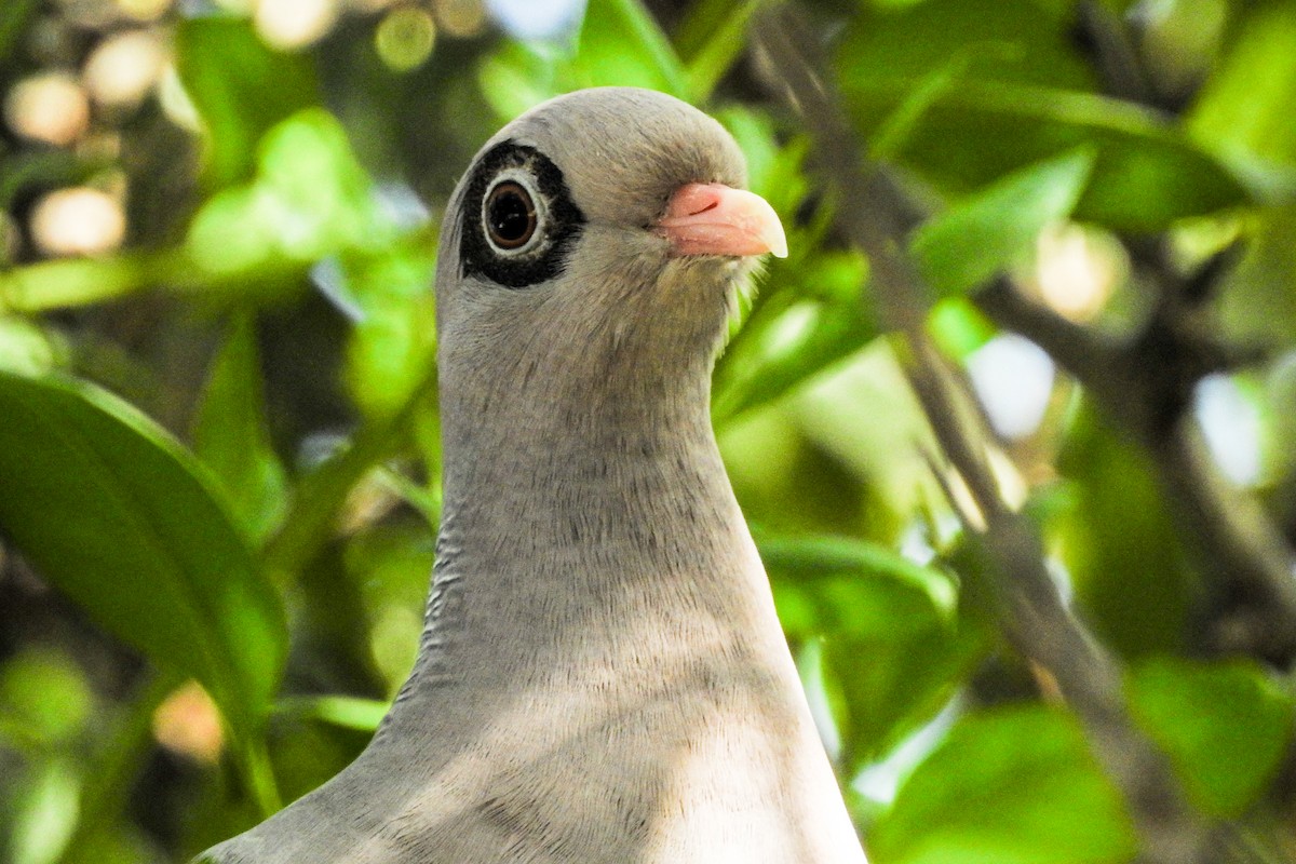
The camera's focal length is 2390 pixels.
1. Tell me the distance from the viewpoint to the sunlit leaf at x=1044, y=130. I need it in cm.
Roughly 32.2 cm
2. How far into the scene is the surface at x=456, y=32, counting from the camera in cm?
Roughly 47.8 cm
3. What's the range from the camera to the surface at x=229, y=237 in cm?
Roughly 34.7 cm
